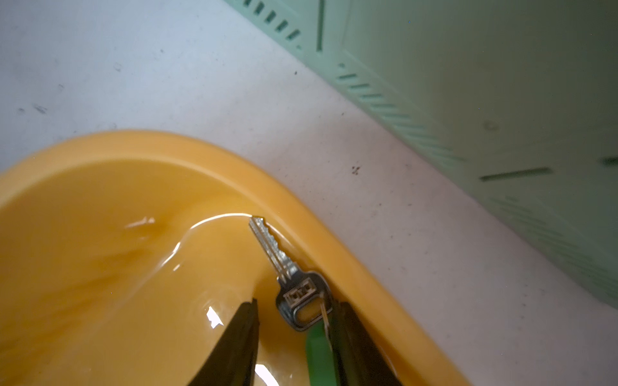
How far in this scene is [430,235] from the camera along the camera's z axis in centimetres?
10.3

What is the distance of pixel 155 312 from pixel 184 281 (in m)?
0.020

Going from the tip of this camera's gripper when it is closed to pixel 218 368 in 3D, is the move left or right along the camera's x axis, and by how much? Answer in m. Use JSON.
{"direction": "left", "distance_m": 0.023}

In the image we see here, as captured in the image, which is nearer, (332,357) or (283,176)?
(332,357)

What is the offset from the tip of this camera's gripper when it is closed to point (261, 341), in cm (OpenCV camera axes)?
(-1.8, 1.6, 0.8)

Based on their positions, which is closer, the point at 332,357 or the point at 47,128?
the point at 332,357

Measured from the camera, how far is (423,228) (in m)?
0.103

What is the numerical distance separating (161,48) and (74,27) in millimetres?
52

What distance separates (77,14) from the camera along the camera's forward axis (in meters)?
0.118

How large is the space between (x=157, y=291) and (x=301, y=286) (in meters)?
0.071

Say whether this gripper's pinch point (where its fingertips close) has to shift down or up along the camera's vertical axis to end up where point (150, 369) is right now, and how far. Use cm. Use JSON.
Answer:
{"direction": "down", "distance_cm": 3.0}

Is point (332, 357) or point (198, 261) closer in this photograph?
point (332, 357)

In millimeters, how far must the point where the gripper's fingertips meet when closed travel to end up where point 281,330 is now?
14

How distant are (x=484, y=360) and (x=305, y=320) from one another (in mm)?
85

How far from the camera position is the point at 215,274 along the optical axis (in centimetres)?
10.5

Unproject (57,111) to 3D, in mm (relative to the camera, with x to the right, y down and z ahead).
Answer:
(-130, -41, 117)

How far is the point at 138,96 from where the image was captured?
4.47 inches

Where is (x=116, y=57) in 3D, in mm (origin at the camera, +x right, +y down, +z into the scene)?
(-97, -68, 115)

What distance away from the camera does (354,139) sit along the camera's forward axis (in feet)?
0.348

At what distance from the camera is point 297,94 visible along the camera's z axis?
10.8 centimetres

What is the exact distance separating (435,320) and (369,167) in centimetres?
7.4

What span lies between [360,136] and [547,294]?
0.108m

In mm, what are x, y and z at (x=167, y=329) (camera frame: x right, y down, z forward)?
(-64, 63, 106)

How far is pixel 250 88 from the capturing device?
0.110m

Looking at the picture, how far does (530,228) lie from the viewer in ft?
0.299
